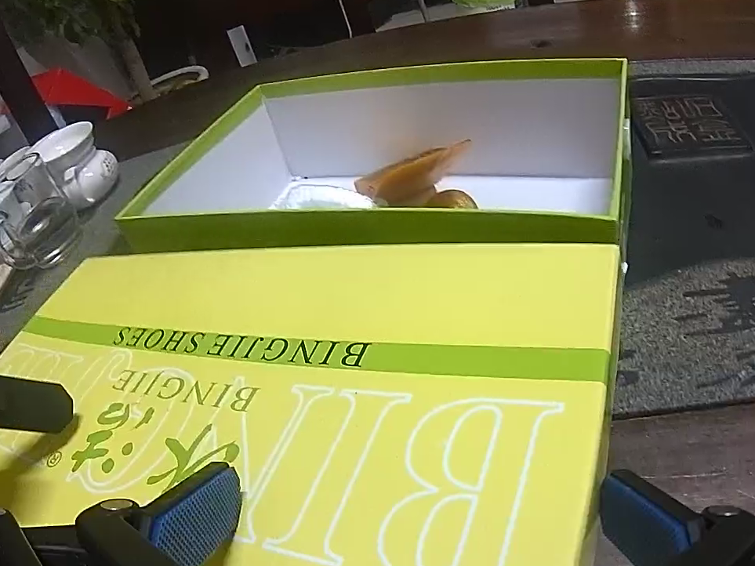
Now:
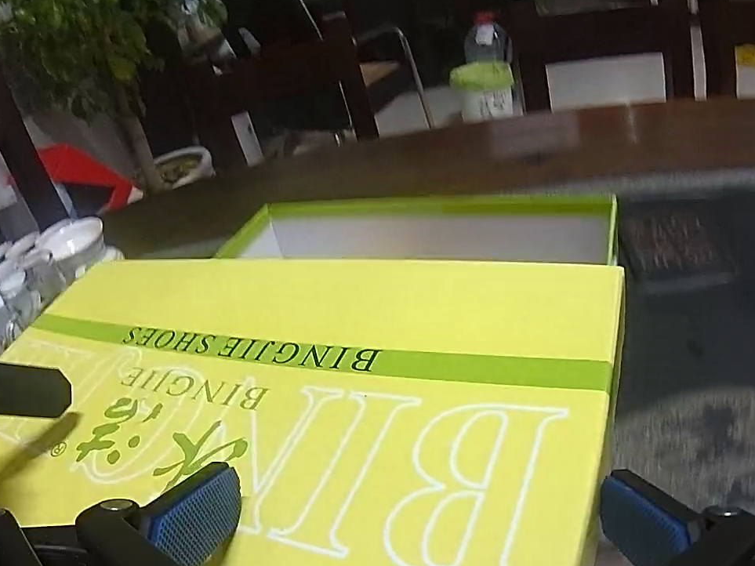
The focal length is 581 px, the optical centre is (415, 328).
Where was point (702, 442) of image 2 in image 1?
[727, 312]
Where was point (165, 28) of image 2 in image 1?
out of view
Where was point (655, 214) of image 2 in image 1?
[666, 96]
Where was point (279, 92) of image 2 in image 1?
[276, 4]
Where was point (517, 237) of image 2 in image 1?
[523, 102]
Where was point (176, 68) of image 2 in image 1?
out of view
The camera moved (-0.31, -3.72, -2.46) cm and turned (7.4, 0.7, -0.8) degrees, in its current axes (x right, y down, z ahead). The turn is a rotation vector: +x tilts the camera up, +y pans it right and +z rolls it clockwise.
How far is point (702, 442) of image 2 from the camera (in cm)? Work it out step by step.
Match in image 1: (727, 312)
Lens distortion: too large to triangulate
Depth ≈ 31.1 cm
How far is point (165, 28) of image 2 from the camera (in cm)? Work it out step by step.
Match in image 1: out of view, so can't triangulate
Depth ≈ 151.5 cm
